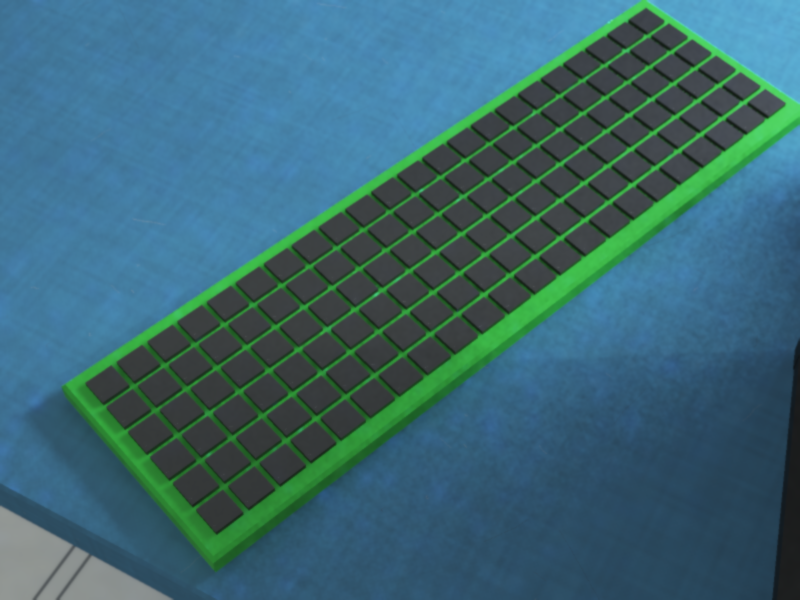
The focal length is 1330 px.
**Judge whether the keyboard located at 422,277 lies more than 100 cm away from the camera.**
no

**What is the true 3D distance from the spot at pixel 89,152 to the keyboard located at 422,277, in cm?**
22.4 cm

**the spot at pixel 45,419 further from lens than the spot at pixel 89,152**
no

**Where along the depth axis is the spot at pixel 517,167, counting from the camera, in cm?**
75.2 cm

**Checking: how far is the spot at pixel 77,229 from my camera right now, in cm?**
75.3 cm

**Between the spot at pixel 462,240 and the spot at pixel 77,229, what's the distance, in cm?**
21.9 cm

